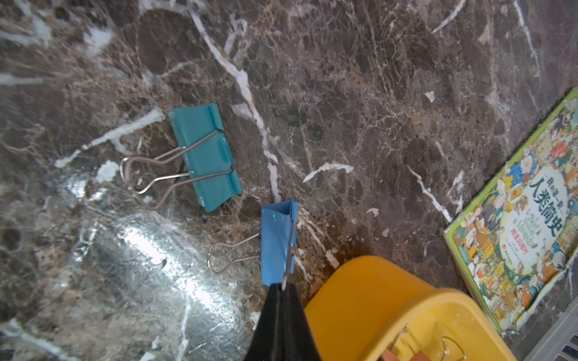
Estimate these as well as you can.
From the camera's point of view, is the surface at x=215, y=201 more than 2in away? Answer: Yep.
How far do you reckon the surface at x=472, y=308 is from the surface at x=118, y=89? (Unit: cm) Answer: 22.6
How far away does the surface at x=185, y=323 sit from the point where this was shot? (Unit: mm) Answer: 135
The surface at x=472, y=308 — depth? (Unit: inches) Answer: 4.6
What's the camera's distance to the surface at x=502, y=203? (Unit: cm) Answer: 21.8
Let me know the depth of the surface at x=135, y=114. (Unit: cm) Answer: 10.8
